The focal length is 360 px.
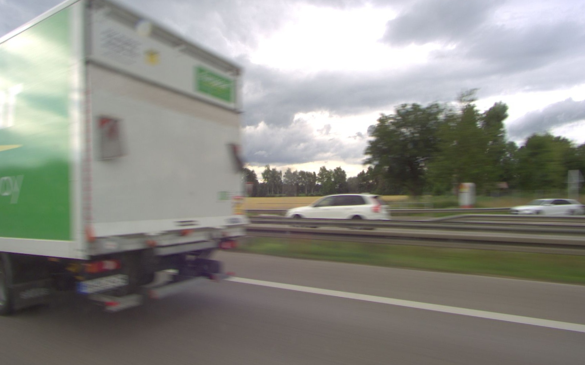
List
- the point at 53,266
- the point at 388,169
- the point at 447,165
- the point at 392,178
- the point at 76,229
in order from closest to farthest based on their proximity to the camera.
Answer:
the point at 76,229 < the point at 53,266 < the point at 447,165 < the point at 388,169 < the point at 392,178

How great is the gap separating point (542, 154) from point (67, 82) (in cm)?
4429

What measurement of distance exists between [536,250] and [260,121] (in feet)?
21.0

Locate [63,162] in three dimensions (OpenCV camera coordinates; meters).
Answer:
(-2.31, -0.19, 3.52)

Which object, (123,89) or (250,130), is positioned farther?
(250,130)

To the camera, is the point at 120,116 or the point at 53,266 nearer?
the point at 120,116

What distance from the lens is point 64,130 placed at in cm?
352

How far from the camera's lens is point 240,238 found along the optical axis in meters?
3.86

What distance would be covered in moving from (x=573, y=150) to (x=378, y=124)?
23.9m

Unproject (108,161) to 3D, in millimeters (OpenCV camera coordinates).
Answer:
(-1651, -183, 3141)

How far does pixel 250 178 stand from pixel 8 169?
113 inches

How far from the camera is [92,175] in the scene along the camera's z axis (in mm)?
3264

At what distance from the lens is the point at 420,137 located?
5012 cm

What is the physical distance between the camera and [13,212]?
3.95 m

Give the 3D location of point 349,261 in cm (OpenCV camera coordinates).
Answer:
(139, 186, 870)

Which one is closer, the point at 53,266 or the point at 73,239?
the point at 73,239

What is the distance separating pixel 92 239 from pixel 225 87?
1.92 m

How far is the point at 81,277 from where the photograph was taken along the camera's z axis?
405 cm

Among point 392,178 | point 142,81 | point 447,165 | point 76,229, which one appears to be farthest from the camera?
point 392,178

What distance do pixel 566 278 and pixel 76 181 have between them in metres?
8.22

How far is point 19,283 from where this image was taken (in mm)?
4336

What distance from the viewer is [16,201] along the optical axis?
3.99 meters

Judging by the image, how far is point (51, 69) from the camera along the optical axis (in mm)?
3683
